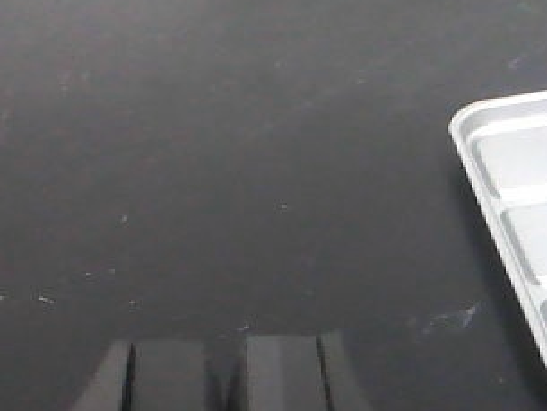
Q: Estimate depth: the spot at (174, 69). Use centimeters.
A: 44.1
Q: What distance separates the spot at (60, 151) from the camera? Use centimeters.
A: 40.0
Q: what's the real distance the spot at (185, 255) to the spot at (228, 106)
Use centimeters.
A: 9.8
Q: Looking at this photo, is the spot at (336, 410) farther from the camera than the spot at (185, 255)?
A: No.
Q: ok so the spot at (228, 106) and the spot at (409, 243), which one is further away from the camera in this shot
A: spot at (228, 106)
Q: Give me the depth of the spot at (104, 83). Use centimeters.
A: 44.1
Q: Any idea how far the spot at (174, 69) is from the spot at (336, 410)? Use centimeters.
A: 36.1
